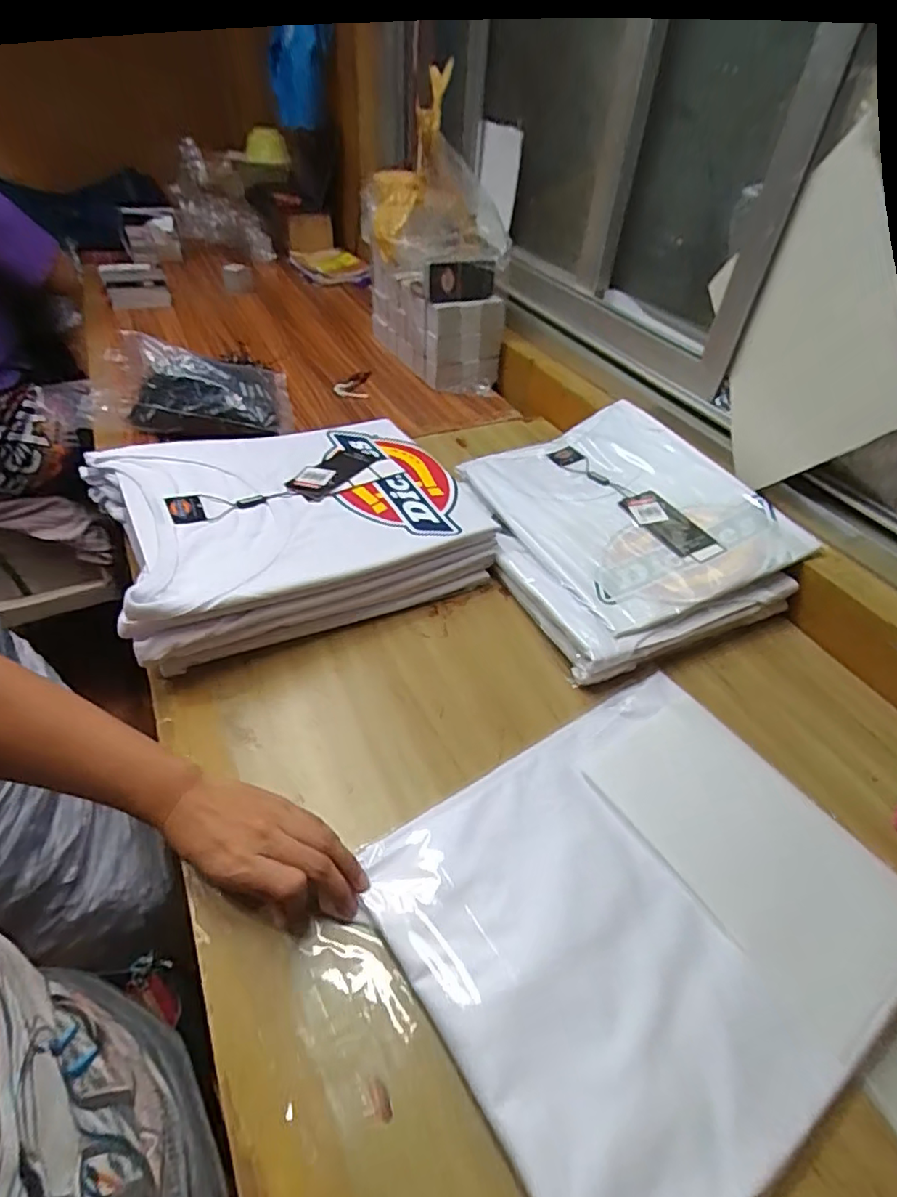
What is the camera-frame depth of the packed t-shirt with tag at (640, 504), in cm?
64.5
